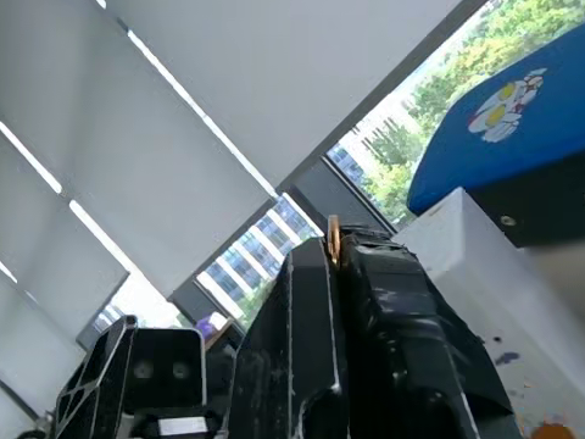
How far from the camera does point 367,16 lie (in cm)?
78.1

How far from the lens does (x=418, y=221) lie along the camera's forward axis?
339 millimetres

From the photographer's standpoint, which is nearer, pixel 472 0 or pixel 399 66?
pixel 472 0

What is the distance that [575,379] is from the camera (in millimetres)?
241

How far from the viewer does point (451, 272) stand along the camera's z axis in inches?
9.29

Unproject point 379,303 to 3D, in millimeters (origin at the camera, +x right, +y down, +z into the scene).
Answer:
(11, 11, 65)

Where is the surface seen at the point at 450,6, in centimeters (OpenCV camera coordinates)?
(22.5, -30.3, 69.0)

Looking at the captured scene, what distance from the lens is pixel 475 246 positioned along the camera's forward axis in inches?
10.56

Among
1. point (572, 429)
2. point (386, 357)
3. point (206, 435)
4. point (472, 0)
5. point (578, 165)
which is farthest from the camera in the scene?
point (472, 0)

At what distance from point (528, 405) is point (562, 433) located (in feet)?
0.069

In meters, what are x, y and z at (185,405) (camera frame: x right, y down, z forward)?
(-0.049, 0.086, 0.224)

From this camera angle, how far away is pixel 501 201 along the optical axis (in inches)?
17.21

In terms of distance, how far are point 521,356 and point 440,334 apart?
0.204 meters

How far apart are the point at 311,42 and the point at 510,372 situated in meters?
0.746

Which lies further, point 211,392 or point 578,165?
point 578,165

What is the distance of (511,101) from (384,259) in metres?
0.432

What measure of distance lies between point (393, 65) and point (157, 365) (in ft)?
2.322

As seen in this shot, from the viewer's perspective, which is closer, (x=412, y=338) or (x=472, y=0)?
(x=412, y=338)

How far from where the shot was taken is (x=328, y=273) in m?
0.076

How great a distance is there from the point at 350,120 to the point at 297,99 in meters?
0.116

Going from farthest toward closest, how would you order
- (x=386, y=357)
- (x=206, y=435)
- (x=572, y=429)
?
1. (x=572, y=429)
2. (x=206, y=435)
3. (x=386, y=357)

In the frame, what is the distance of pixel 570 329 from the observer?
0.998 ft

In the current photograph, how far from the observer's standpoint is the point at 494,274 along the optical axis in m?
0.257
